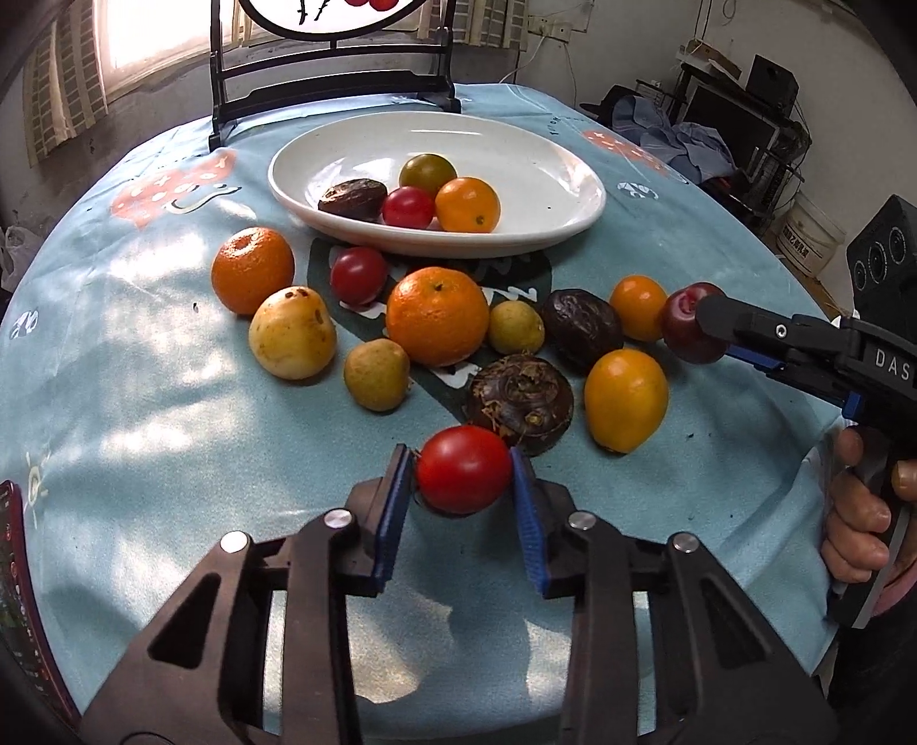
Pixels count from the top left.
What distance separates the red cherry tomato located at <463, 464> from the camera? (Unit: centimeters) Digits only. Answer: 10.4
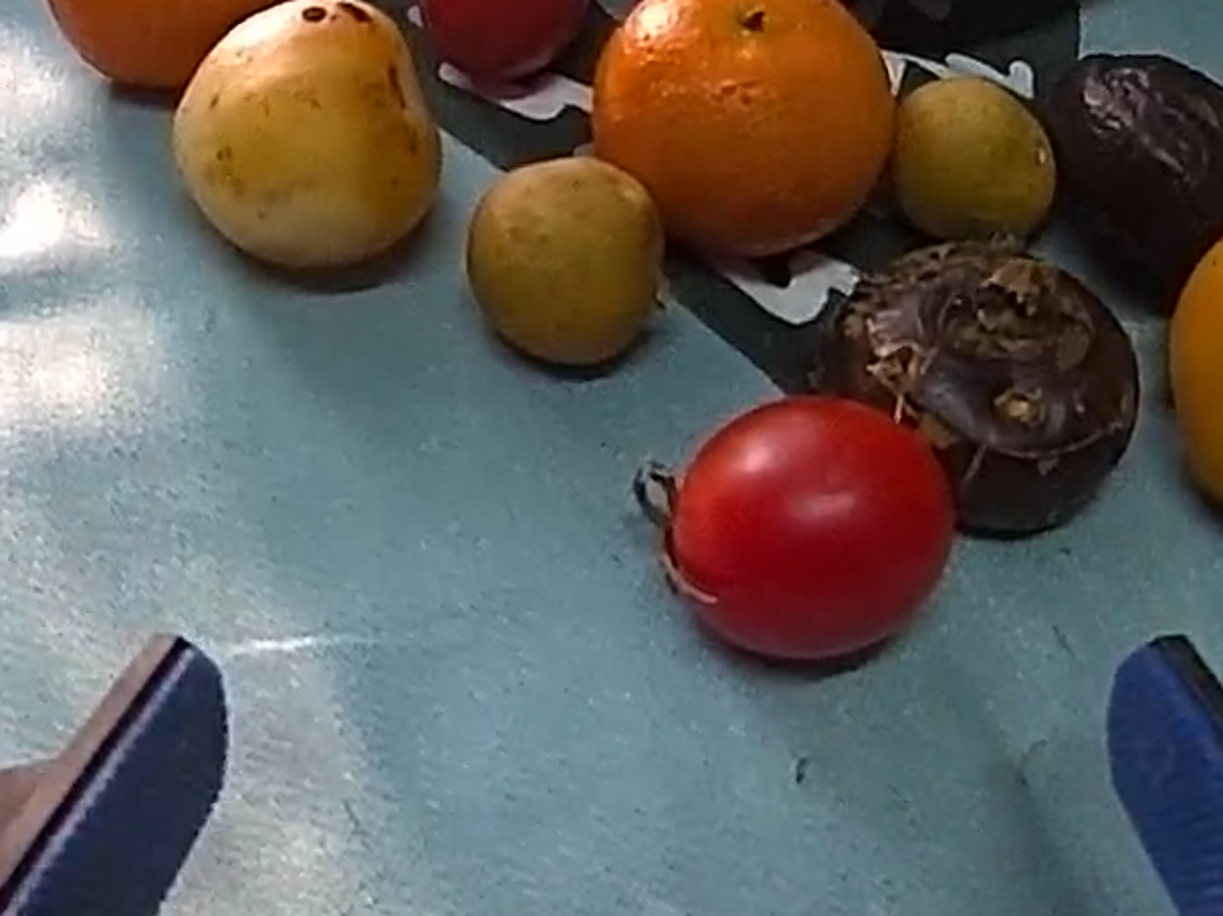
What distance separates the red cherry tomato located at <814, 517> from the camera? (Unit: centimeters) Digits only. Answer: 13.2
